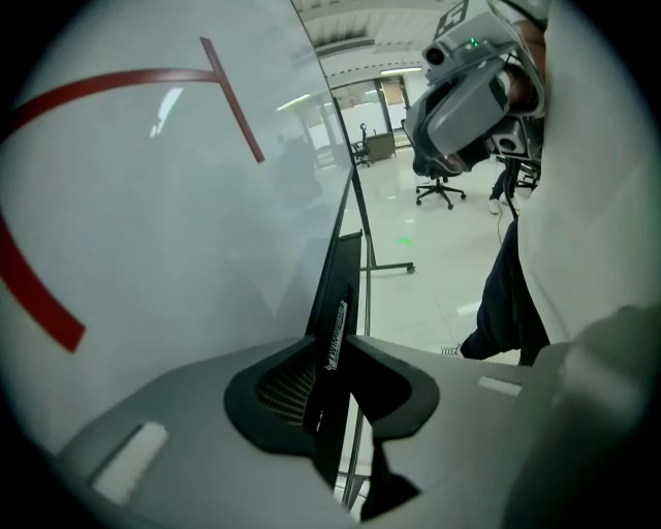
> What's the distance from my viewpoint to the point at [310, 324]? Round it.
approximately 15cm
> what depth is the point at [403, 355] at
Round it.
approximately 7cm
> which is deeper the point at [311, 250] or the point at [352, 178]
the point at [352, 178]
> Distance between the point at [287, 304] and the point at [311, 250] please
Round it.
approximately 7cm
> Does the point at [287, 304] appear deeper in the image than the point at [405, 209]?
no
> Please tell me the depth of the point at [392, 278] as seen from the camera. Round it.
approximately 118cm
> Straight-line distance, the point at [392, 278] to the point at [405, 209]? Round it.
approximately 105cm
